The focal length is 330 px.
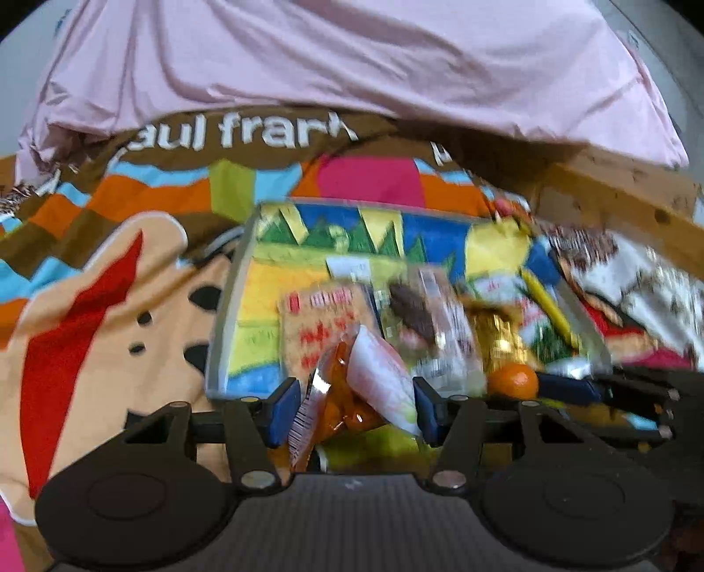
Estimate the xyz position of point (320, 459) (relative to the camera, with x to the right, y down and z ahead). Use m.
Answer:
(-0.020, 0.090, 0.174)

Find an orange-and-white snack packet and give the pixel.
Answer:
(352, 387)

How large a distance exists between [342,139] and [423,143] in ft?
0.53

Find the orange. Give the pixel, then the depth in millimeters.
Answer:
[514, 380], 199 millimeters

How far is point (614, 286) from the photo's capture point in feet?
1.07

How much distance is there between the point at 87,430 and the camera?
0.14m

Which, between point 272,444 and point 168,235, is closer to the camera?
point 272,444

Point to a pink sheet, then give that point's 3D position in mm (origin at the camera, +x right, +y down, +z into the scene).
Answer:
[352,57], at (-4, -421, 438)

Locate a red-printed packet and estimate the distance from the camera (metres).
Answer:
[323, 326], 0.236 metres

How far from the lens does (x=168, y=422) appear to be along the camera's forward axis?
0.08 meters

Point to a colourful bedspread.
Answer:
[110,282]

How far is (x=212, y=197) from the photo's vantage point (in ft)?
1.02

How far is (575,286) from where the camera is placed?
327 mm

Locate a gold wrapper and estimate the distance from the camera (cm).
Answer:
(502, 335), 24.9 cm

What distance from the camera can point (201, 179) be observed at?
12.69 inches

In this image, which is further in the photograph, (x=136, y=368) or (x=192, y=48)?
(x=192, y=48)

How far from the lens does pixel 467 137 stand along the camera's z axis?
0.74 meters

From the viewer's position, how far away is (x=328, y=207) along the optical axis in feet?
1.17

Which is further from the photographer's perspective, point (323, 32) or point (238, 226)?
point (323, 32)

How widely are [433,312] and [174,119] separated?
444 mm

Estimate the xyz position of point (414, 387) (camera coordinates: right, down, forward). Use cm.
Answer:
(2.3, 3.2, 12.2)

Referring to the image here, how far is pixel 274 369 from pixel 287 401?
0.12 m

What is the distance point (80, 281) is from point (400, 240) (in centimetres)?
33.1
